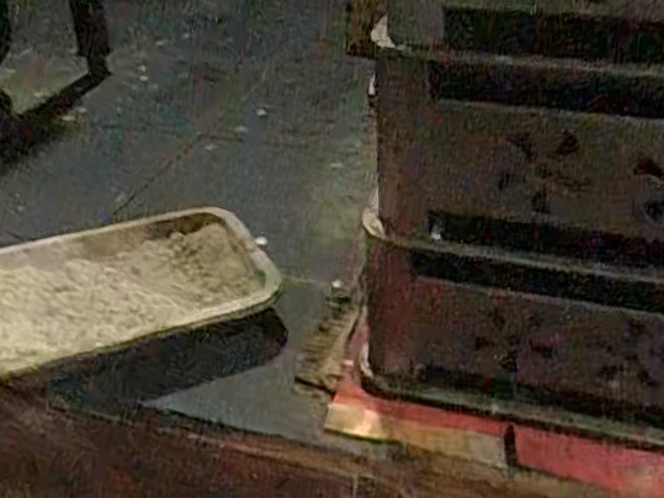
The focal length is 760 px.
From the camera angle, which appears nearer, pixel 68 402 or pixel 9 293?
pixel 68 402

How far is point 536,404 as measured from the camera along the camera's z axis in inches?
21.80

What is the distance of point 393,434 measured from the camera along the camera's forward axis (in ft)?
1.834

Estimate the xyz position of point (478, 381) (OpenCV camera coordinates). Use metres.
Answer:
(0.108, 0.098, 0.561)

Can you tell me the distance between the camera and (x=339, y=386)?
597 millimetres

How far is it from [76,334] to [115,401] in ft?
0.268

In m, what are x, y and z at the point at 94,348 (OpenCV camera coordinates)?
(-0.190, 0.079, 0.606)

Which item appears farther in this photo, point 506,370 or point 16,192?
point 16,192

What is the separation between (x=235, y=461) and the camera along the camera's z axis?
0.600 metres

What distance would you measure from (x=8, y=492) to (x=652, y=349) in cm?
59.5

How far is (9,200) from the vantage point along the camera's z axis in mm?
954

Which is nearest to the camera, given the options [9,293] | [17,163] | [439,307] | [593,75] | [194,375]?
[593,75]

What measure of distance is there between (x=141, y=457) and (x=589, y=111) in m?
0.442

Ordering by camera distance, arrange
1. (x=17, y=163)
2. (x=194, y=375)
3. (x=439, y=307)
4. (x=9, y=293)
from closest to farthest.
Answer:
(x=439, y=307)
(x=194, y=375)
(x=9, y=293)
(x=17, y=163)

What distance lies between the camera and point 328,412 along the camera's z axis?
1.907 ft

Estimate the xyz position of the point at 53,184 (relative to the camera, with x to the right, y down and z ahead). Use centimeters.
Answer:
(-35.1, -8.1, 95.3)

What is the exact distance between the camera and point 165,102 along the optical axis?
0.850m

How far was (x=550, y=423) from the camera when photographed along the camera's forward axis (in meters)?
0.552

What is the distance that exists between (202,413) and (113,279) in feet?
0.608

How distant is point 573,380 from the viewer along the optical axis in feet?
1.761

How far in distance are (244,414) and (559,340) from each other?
24.1 cm

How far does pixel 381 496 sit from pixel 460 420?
82 mm

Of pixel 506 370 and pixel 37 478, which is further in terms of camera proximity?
pixel 37 478
